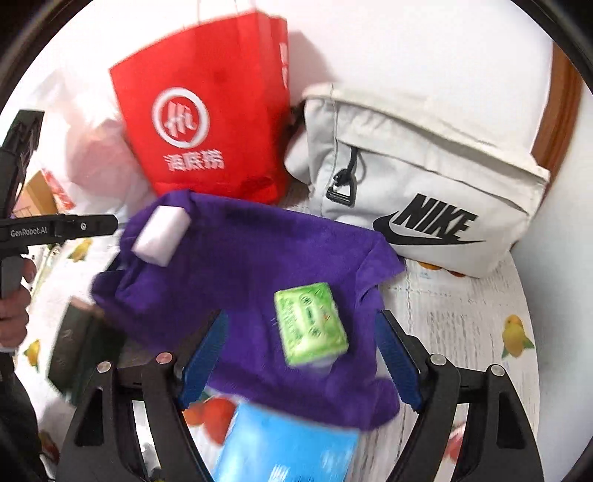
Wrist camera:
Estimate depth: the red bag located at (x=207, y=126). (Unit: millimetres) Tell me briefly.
About 228mm from the camera.
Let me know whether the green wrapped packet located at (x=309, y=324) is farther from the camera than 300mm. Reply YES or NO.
NO
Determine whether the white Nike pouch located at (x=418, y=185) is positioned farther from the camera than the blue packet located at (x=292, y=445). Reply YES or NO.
YES
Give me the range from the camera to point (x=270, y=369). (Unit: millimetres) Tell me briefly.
Close to 190mm.
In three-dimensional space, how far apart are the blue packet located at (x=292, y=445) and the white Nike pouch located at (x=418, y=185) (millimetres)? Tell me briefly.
About 246mm, straight-line.
